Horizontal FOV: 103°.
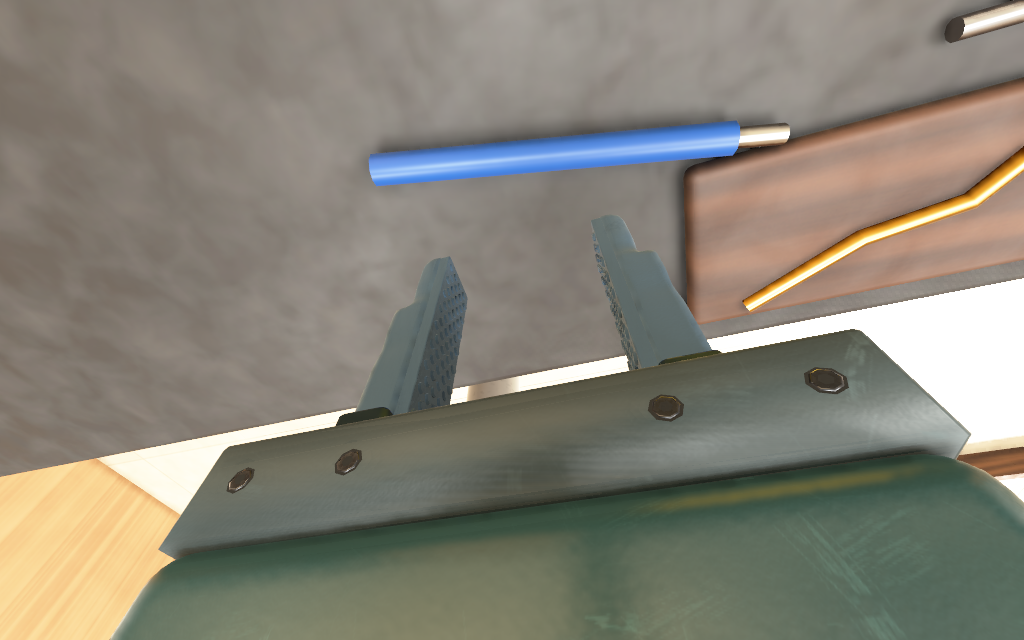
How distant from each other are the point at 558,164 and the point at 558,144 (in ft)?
0.036

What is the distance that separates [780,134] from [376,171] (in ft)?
0.790

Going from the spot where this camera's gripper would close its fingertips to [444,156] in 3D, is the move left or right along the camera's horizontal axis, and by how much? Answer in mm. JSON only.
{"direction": "left", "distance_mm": 46}

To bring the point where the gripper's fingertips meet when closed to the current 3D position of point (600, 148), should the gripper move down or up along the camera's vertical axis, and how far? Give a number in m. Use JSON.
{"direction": "up", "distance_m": 0.080}

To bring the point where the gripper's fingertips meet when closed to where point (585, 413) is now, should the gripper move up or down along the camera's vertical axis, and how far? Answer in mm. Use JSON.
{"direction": "down", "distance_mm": 36}

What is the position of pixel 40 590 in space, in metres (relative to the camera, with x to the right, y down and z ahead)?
(-1.988, 1.141, 1.727)

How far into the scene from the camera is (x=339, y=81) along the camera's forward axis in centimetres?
23.9

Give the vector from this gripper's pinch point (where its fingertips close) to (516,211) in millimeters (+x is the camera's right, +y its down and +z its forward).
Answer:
(-2, -54, 134)

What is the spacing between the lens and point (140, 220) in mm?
292

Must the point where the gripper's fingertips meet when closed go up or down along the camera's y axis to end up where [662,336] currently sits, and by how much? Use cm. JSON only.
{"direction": "down", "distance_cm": 2.5}

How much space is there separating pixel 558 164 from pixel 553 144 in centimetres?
1.2

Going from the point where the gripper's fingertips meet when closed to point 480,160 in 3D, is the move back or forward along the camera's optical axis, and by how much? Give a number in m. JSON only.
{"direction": "forward", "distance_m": 0.095}

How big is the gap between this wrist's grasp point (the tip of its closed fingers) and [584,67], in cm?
15.2

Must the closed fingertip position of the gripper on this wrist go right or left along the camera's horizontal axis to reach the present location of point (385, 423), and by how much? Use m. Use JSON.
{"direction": "left", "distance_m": 0.027}

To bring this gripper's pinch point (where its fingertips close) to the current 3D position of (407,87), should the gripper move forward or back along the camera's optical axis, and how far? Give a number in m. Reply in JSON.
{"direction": "forward", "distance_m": 0.089}

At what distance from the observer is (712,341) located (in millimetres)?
1522

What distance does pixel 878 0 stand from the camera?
214mm

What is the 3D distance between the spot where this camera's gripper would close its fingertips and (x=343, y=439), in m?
0.097

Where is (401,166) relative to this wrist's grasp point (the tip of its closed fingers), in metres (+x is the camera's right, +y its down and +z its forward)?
(-0.072, -0.072, 0.098)

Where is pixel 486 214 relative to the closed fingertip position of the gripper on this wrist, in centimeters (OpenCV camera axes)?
(-2.3, -5.2, 13.6)
